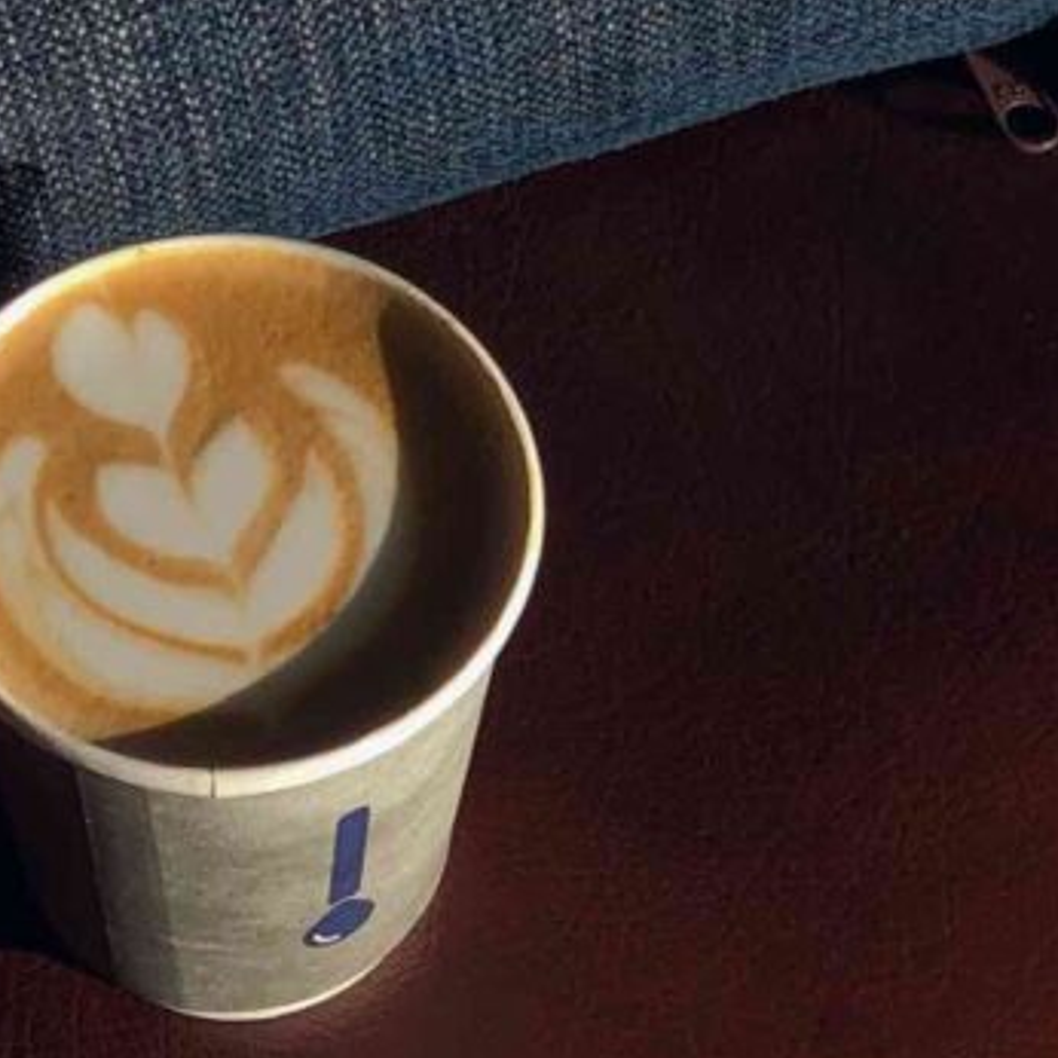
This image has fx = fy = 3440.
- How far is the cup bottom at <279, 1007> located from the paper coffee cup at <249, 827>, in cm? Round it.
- 9 cm
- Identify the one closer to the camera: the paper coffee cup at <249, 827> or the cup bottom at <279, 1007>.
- the paper coffee cup
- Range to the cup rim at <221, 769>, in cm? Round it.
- 42 cm
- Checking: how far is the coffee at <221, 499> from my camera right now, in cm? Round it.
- 44 cm
